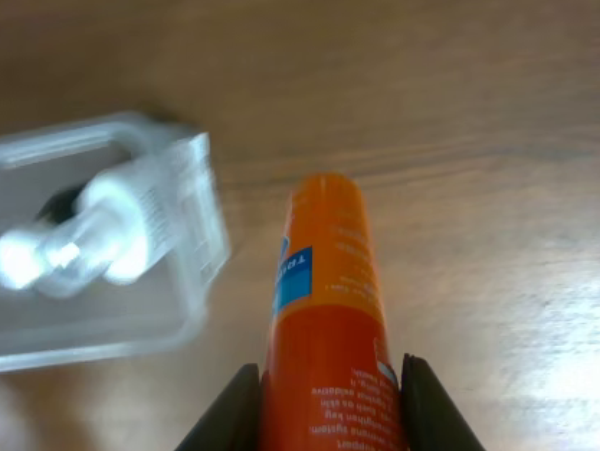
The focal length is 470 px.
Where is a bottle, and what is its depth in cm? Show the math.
Position in the image: (111, 241)
Opposite edges: (18, 289), (164, 197)
Size in the image = sqrt((164 - 18)^2 + (289 - 197)^2) = 173 px
True size: about 9.5 cm
Depth = focal length * true size / size in the image = 470 * 9.5 / 173 = 25.8 cm
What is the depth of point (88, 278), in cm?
24.3
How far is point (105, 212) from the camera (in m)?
0.247
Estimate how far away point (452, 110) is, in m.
0.313
